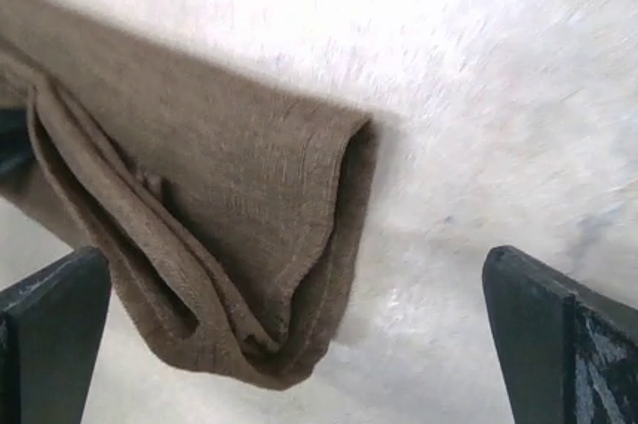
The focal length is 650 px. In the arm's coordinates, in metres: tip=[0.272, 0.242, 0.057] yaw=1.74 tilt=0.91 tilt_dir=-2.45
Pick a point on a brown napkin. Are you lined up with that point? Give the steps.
Brown napkin: pixel (205, 168)
Going straight down, the gripper lands at: (382, 227)
Error right in the picture ≈ -0.053 m
Error up in the picture ≈ 0.015 m
Picture right, in the arm's axes = (cos(yaw), sin(yaw)) = (cos(1.74), sin(1.74)) = (-0.168, 0.986)
Picture up, in the arm's axes = (-sin(yaw), cos(yaw)) = (-0.986, -0.168)
Move = error right * picture right + error up * picture up = -0.053 * (-0.168, 0.986) + 0.015 * (-0.986, -0.168) = (-0.006, -0.055) m
Target = tip + move = (0.272, 0.242) + (-0.006, -0.055) = (0.266, 0.187) m
Length of the move = sqrt((-0.006)^2 + (-0.055)^2) = 0.055 m
Lined up (within 0.02 m)? 0.055 >= 0.02, so no
